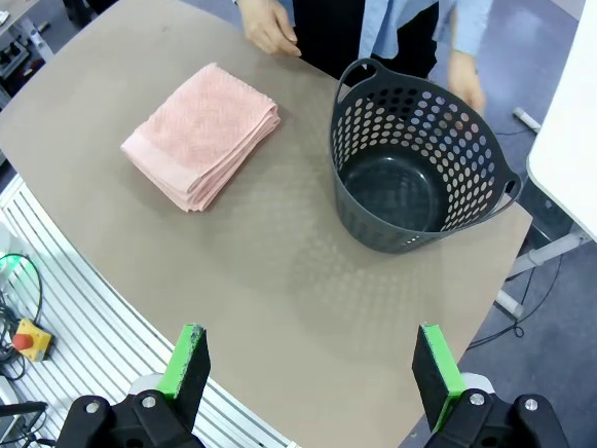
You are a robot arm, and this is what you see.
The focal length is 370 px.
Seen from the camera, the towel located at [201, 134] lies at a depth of 63.4 centimeters.
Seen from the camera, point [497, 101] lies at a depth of 178.7 centimeters.
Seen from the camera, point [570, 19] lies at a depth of 206.6 centimeters.
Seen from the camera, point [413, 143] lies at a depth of 62.6 centimeters.
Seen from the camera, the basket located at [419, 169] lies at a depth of 66.1 centimeters.
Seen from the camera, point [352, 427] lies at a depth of 53.3 centimeters.
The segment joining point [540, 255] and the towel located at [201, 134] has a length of 100.8 centimeters.
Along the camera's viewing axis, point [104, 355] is 70.3 centimeters out.
